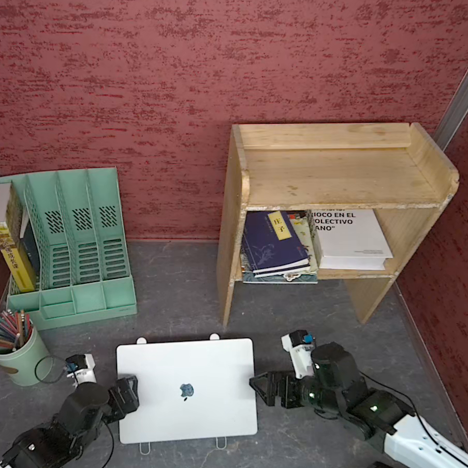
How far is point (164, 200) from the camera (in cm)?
114.3
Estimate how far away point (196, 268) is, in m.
1.17
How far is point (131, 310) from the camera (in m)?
1.03
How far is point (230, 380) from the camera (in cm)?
83.3
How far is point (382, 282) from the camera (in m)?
0.90
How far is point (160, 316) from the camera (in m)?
1.05
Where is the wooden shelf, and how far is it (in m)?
(407, 177), 0.758 m
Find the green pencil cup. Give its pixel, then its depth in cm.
(26, 364), 84.4 cm
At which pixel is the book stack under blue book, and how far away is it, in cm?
(310, 276), 86.3 cm
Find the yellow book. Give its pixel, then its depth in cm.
(0, 213), 91.3 cm
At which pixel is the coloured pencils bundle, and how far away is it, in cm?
(6, 331), 86.5 cm
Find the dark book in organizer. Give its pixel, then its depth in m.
(28, 238), 1.015 m
